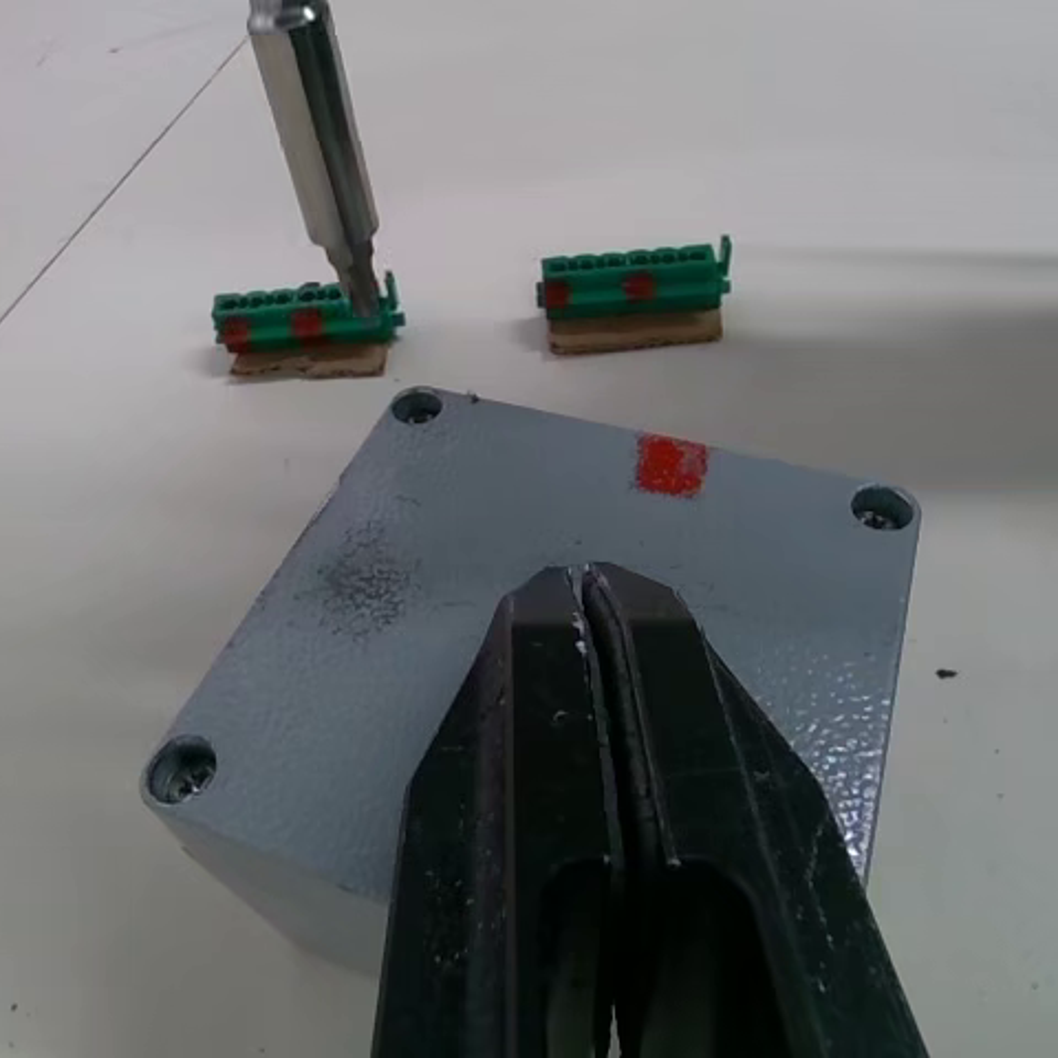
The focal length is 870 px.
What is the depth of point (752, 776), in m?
0.065
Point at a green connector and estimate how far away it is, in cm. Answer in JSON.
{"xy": [677, 276], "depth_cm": 21.6}
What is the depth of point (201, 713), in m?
0.101
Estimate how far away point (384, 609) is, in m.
0.110
